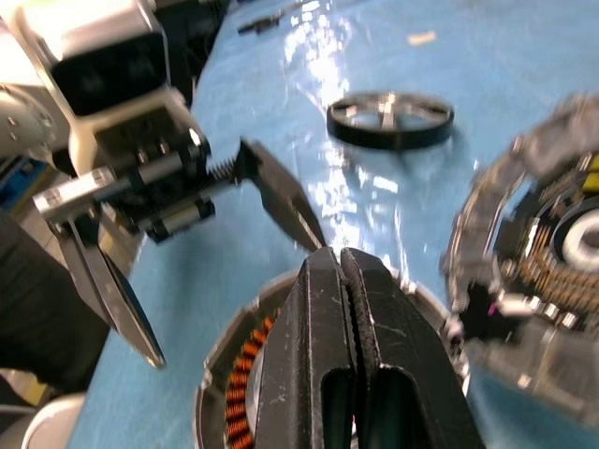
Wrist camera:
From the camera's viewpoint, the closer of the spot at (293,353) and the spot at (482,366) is the spot at (293,353).
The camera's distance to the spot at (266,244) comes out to 24.3 centimeters.
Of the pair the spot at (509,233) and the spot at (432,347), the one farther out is the spot at (509,233).
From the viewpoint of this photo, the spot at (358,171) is 27.2 centimeters away.
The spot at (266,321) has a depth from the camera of 15.7 centimeters.
